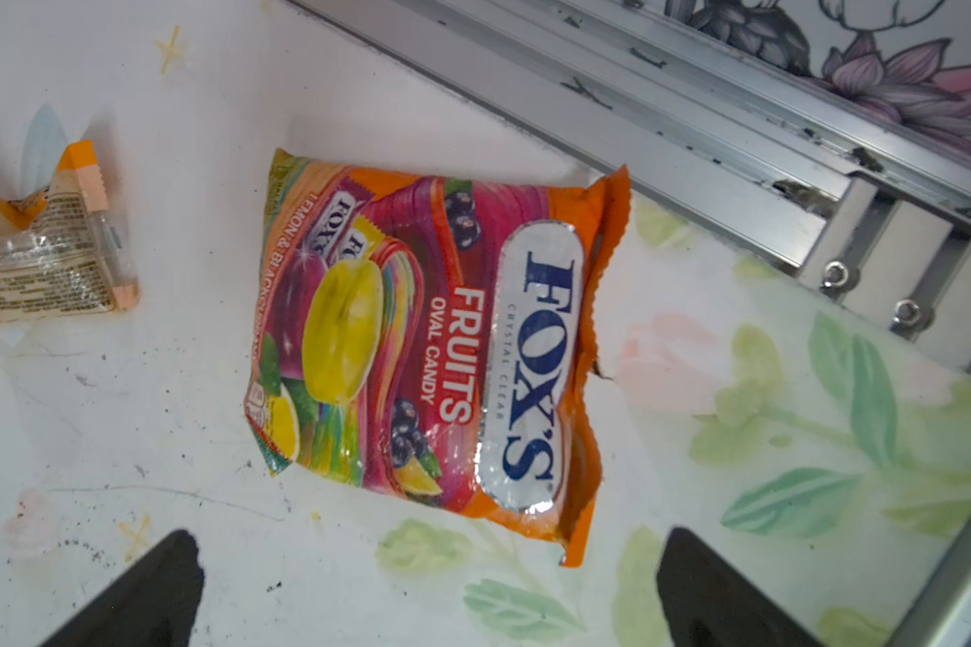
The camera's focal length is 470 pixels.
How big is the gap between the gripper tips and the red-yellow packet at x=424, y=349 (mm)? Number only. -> 81
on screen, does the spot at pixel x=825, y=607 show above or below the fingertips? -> below
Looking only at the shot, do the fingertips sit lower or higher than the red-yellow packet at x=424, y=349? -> lower
